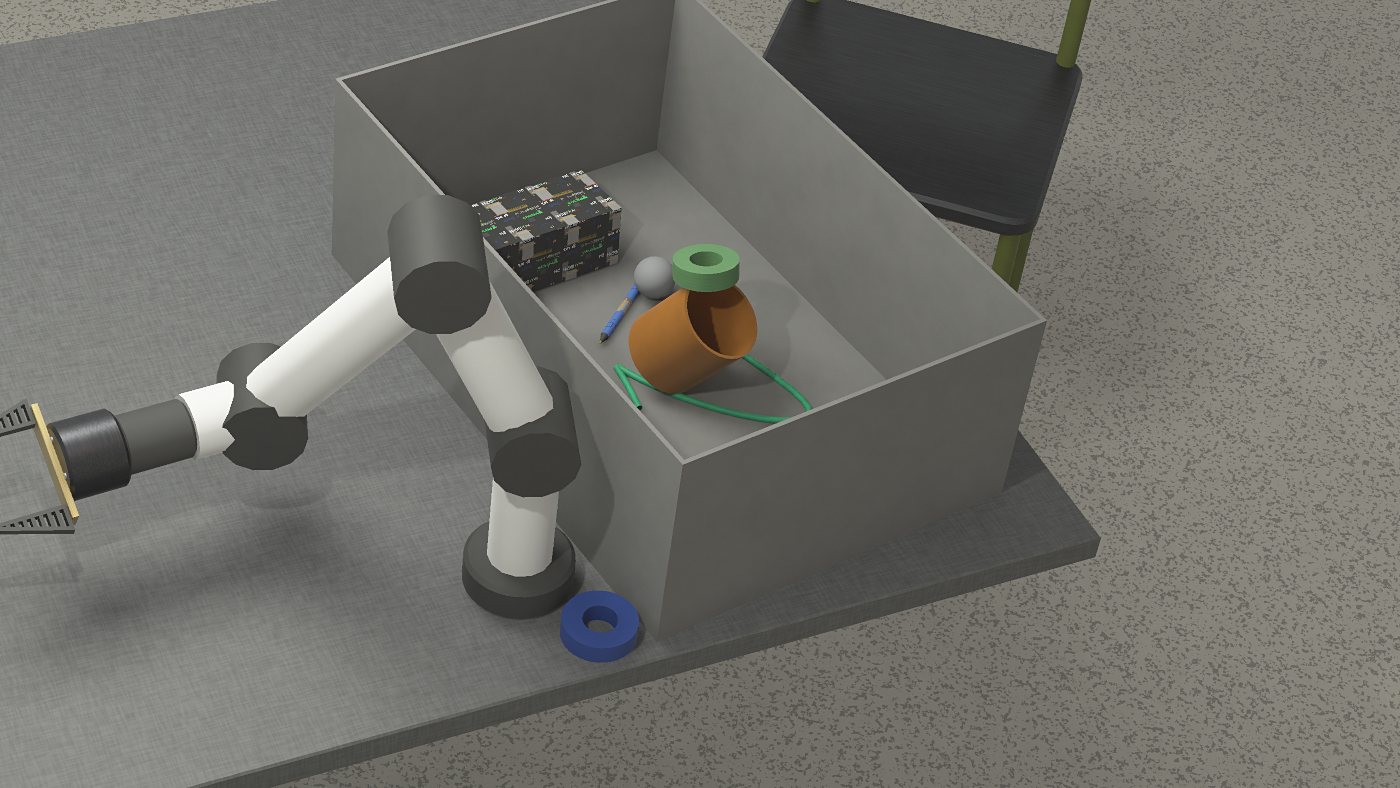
**I want to know how far point <266, 364> is from the camera.**
2.25 m

**What's the spatial distance between the mug at <692, 337> and point <266, 364>?**
0.43 m

**checking depth order, point <213, 209> or point <918, 404> nearer the camera?**
point <918, 404>

**Give me the depth of the mug at <692, 337>.**
2.47 m

**what is distance of point <845, 342> to the camera**
2.65 m

